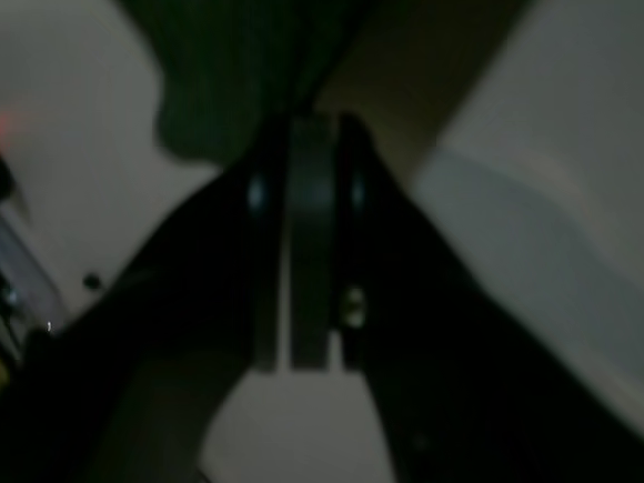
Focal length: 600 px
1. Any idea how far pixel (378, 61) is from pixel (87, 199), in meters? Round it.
0.22
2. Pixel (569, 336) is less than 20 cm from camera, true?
yes
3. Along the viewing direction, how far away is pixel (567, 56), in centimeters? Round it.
9
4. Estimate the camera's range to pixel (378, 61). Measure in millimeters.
119
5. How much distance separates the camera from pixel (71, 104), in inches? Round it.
10
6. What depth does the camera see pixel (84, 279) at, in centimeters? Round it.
39
